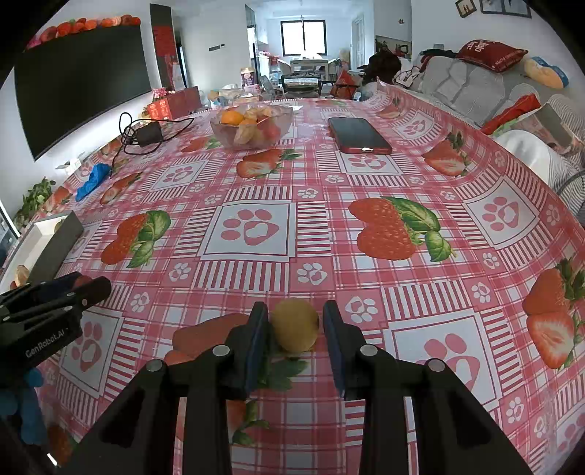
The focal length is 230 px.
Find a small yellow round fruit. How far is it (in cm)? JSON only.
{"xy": [295, 320], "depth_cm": 10.6}
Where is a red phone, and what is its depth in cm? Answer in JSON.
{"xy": [354, 134], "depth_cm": 30.6}
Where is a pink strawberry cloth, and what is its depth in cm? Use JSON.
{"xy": [240, 241], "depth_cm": 17.2}
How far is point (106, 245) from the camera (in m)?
0.183
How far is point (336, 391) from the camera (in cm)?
9.6
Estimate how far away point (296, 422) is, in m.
0.086
